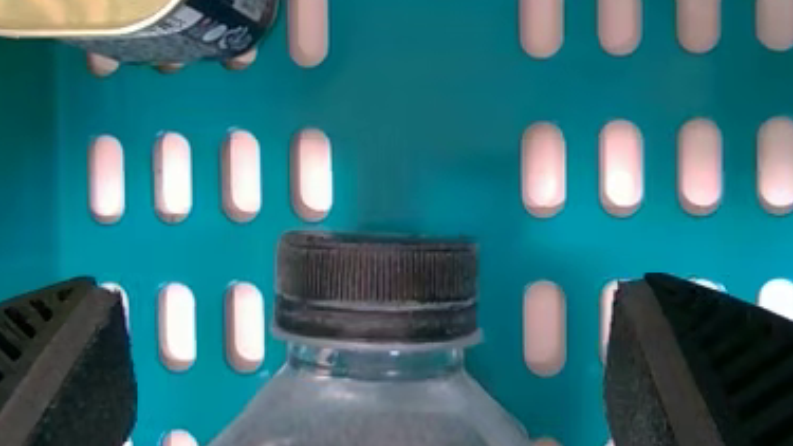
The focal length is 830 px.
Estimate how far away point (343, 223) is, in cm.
20.3
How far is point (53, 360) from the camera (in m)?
0.099
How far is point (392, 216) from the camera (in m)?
0.201
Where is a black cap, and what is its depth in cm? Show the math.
Location: (347, 286)
Edge pixels: (275, 282), (476, 293)
Size in pixels = √((476 - 275)² + (293 - 282)²) = 201 px
Real size ≈ 3.7 cm
Distance from the camera = focal length × real size / size in pixels = 830 × 3.7 / 201 = 15.3 cm
